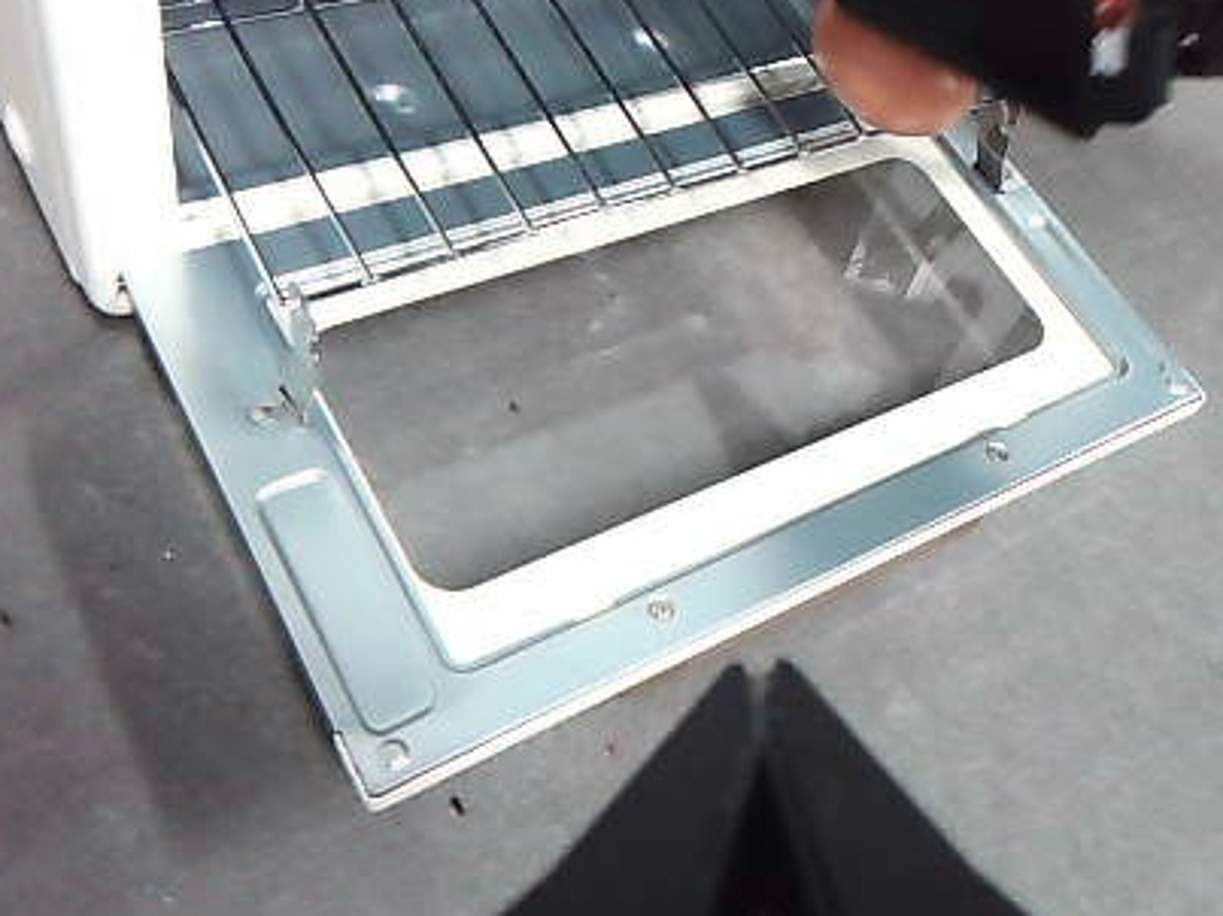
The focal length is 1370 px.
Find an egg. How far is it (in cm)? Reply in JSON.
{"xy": [887, 65], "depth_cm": 38.7}
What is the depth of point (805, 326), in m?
0.482
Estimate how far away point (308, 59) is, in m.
0.459
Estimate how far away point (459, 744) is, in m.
0.322
